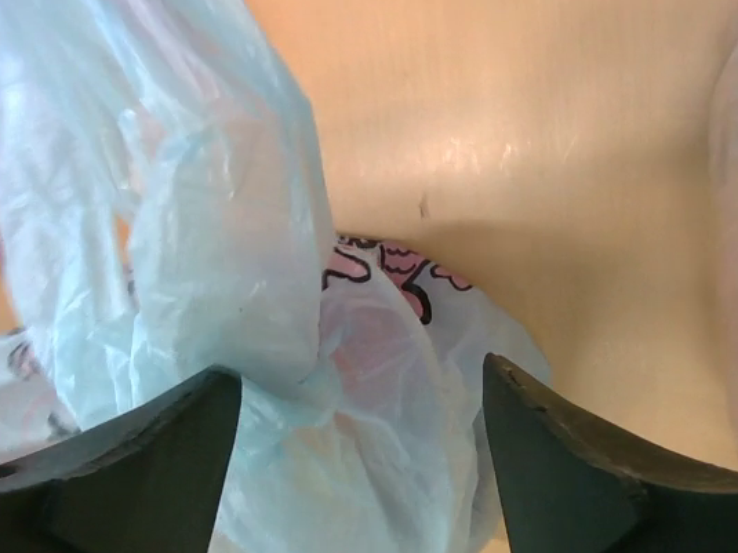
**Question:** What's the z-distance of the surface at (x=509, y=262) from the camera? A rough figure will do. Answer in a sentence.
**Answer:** I'd say 27 cm.

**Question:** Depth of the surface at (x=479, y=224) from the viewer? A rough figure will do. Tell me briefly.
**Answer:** Looks like 28 cm.

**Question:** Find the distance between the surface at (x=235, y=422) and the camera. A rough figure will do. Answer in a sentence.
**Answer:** The depth is 14 cm.

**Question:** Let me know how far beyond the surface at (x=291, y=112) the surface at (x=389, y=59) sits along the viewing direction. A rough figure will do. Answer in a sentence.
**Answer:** It's 16 cm farther away.

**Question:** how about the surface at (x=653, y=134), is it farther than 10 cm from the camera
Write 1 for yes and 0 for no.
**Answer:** 1

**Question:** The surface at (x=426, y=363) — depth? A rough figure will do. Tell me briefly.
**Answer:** Roughly 21 cm.

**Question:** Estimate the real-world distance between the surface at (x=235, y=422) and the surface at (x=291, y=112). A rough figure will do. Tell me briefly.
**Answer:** Around 8 cm, point to point.

